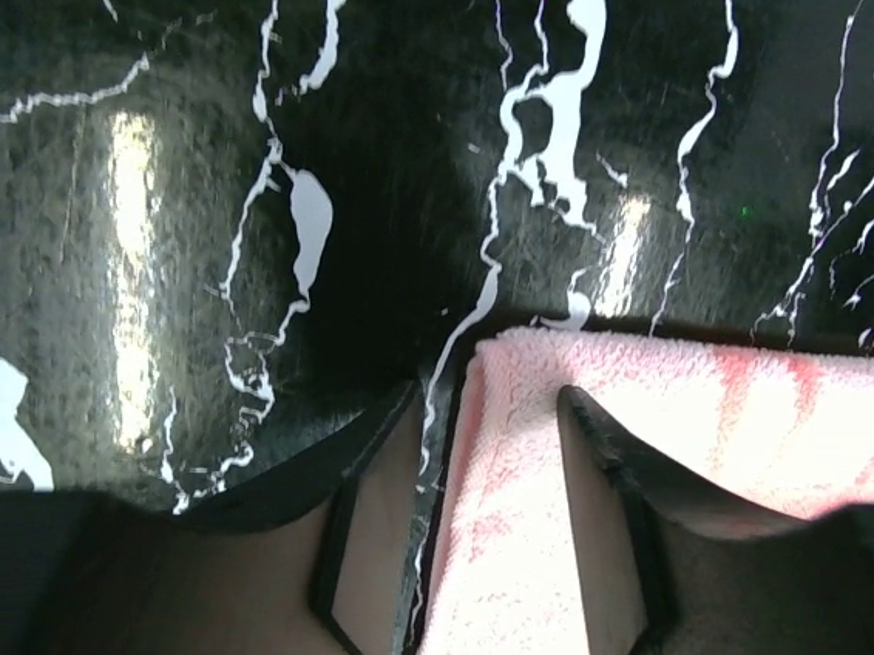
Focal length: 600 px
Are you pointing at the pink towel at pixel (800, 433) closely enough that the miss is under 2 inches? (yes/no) no
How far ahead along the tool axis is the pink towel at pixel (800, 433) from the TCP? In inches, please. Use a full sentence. The forward offset of the pink towel at pixel (800, 433) from the gripper's fingertips along the gripper's pointing direction is 0.3 inches.
